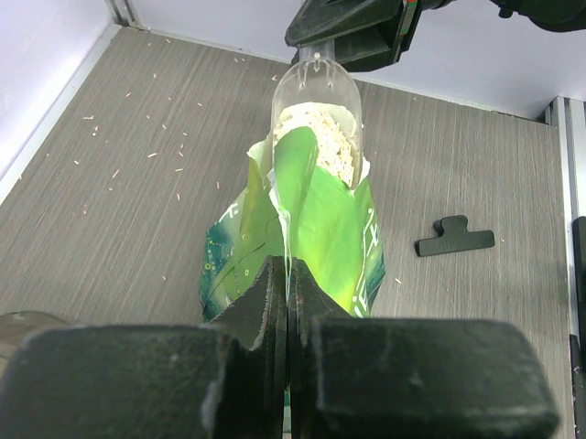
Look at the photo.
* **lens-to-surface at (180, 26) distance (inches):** 23.8
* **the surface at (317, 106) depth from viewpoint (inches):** 9.0
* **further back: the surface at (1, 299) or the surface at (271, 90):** surface at (271, 90)
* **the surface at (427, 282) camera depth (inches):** 16.9
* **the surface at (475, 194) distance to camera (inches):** 19.0
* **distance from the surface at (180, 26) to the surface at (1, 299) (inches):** 19.1
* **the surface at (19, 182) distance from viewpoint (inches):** 18.1
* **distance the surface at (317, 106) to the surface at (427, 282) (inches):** 11.3
